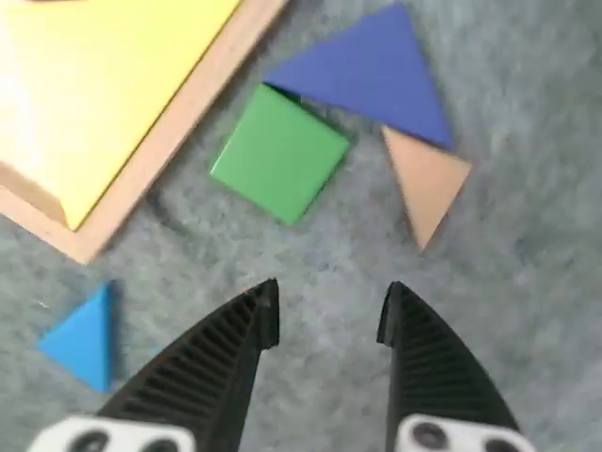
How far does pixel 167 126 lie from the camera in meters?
0.139

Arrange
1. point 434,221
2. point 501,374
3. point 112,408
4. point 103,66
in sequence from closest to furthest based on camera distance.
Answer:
1. point 112,408
2. point 103,66
3. point 434,221
4. point 501,374

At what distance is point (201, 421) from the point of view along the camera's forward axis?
0.078m

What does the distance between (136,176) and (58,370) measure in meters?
0.095

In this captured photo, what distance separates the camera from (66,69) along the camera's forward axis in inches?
5.23

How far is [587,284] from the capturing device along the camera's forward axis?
176 mm

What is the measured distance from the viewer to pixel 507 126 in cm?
15.3

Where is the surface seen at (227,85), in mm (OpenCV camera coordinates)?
(-23, -45, 143)

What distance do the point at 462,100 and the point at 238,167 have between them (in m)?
0.081

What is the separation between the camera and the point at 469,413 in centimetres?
8.0

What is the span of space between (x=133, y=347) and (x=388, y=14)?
0.155m

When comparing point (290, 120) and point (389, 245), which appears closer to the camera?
point (290, 120)

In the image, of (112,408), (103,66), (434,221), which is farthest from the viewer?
(434,221)

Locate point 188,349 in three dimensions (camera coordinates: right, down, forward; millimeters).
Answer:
(-24, 29, 96)

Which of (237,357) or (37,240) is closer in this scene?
(237,357)

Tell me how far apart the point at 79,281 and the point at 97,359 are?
0.032 metres

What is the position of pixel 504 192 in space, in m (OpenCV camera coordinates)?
(0.078, -0.011, 0.161)

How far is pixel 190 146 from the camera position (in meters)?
0.150

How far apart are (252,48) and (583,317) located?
17.2 centimetres

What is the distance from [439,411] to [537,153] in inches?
4.51

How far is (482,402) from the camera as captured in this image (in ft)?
0.273

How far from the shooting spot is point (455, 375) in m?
0.090
